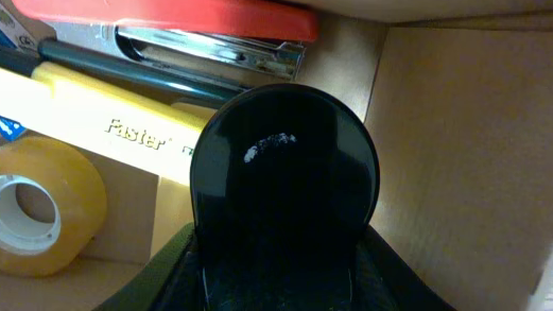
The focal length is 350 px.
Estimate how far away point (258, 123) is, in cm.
7.5
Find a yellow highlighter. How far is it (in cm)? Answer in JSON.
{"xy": [66, 105], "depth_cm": 10.7}
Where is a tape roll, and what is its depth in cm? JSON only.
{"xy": [26, 246], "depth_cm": 14.0}
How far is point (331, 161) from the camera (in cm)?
7.6
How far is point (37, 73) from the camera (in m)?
0.11
